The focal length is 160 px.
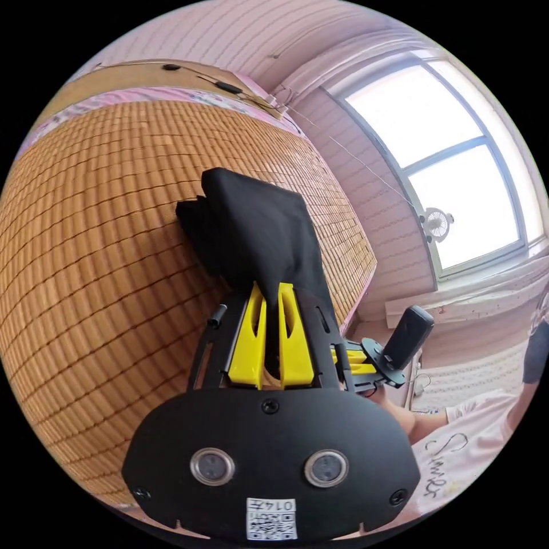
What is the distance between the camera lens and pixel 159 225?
7.75 inches

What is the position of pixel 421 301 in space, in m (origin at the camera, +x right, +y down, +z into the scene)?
(1.318, 0.196, 1.115)

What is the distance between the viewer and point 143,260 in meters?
0.174

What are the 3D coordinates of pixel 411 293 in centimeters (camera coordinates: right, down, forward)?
(127.9, 12.3, 121.7)

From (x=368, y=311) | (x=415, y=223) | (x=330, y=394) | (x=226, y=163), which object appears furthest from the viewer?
(x=368, y=311)

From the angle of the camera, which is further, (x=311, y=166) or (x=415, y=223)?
(x=415, y=223)

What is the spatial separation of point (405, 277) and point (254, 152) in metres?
1.546

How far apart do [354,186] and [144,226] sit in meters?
1.538

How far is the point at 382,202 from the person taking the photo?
1.108 metres

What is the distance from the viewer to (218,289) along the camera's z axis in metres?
0.237

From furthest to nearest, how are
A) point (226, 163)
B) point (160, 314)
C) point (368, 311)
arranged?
1. point (368, 311)
2. point (226, 163)
3. point (160, 314)

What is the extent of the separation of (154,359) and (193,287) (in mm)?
113

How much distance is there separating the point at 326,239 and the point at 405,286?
4.295ft

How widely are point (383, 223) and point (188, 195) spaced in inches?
58.24

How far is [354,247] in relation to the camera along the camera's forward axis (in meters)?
0.653

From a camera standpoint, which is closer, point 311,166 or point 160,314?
point 160,314

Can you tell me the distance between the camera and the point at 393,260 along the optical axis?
48.99 inches

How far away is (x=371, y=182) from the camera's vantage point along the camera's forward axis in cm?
109.0

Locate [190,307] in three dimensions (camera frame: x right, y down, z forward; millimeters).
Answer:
(-121, 38, 203)

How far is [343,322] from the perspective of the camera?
43.7 cm

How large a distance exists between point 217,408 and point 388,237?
1.587 metres

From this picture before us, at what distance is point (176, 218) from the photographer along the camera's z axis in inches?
8.54
